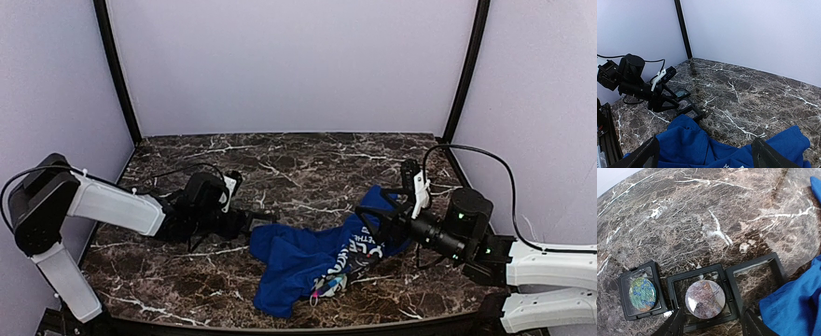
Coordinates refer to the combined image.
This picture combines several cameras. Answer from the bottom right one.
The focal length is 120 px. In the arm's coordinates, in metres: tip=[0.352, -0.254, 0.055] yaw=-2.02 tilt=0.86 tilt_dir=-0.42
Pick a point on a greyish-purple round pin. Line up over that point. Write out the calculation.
Greyish-purple round pin: at (704, 298)
Going straight down, the gripper lands at: (711, 312)
Offset right in the image ~ -0.008 m
Offset up in the image ~ 0.016 m
Image right, in the arm's axes = (cos(yaw), sin(yaw)) = (cos(-2.02), sin(-2.02)) = (-0.434, -0.901)
Image up, in the arm's axes = (-sin(yaw), cos(yaw)) = (0.901, -0.434)
Move = offset right * image right + offset up * image up = -0.008 * (-0.434, -0.901) + 0.016 * (0.901, -0.434) = (0.018, 0.000) m
New position = tip + move = (0.352, -0.254) + (0.018, 0.000) = (0.370, -0.254) m
Length of the move = sqrt(0.018**2 + 0.000**2) = 0.018 m
Lined up already (within 0.02 m)? 0.018 < 0.02, so yes
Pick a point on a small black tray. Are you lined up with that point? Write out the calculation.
Small black tray: at (675, 287)
Going straight down, the gripper lands at: (711, 312)
Offset right in the image ~ -0.044 m
Offset up in the image ~ 0.031 m
Image right, in the arm's axes = (cos(yaw), sin(yaw)) = (cos(-2.02), sin(-2.02)) = (-0.434, -0.901)
Image up, in the arm's axes = (-sin(yaw), cos(yaw)) = (0.901, -0.434)
Move = offset right * image right + offset up * image up = -0.044 * (-0.434, -0.901) + 0.031 * (0.901, -0.434) = (0.047, 0.026) m
New position = tip + move = (0.352, -0.254) + (0.047, 0.026) = (0.399, -0.228) m
Length of the move = sqrt(0.047**2 + 0.026**2) = 0.054 m
Lined up (within 0.02 m)? 0.054 >= 0.02, so no
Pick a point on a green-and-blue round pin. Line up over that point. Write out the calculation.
Green-and-blue round pin: at (642, 293)
Going straight down, the gripper lands at: (711, 312)
Offset right in the image ~ -0.086 m
Offset up in the image ~ 0.019 m
Image right, in the arm's axes = (cos(yaw), sin(yaw)) = (cos(-2.02), sin(-2.02)) = (-0.434, -0.901)
Image up, in the arm's axes = (-sin(yaw), cos(yaw)) = (0.901, -0.434)
Move = offset right * image right + offset up * image up = -0.086 * (-0.434, -0.901) + 0.019 * (0.901, -0.434) = (0.054, 0.069) m
New position = tip + move = (0.352, -0.254) + (0.054, 0.069) = (0.406, -0.185) m
Length of the move = sqrt(0.054**2 + 0.069**2) = 0.088 m
Lined up already (within 0.02 m)? 0.088 >= 0.02, so no
